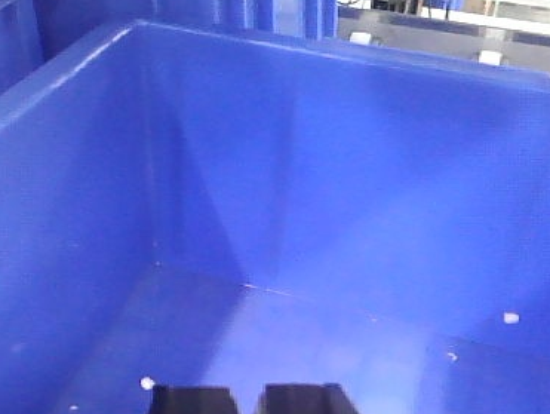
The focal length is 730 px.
quick q: point [200, 285] under 30 cm from the cam?

no

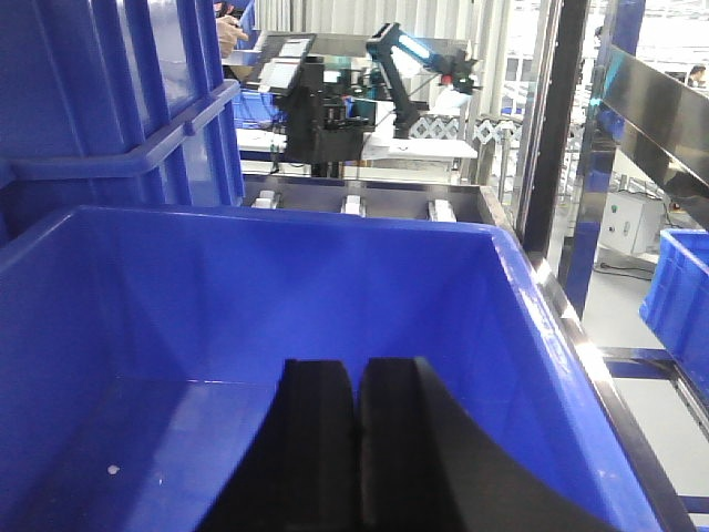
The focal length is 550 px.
quick q: point [213, 435] under 30 cm from the cam?

no

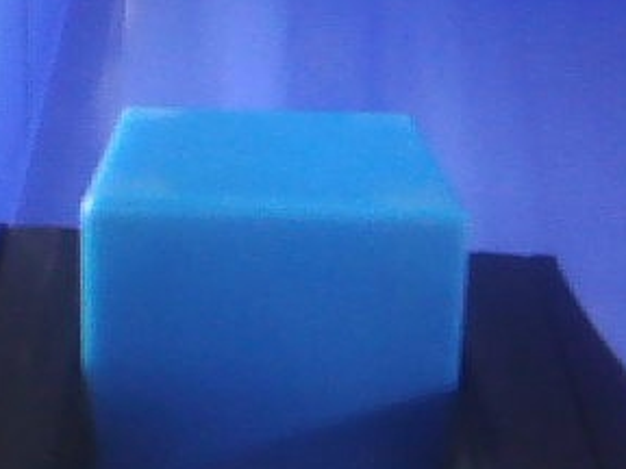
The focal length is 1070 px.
quick q: point [216, 42] under 24 cm from the cam?

no

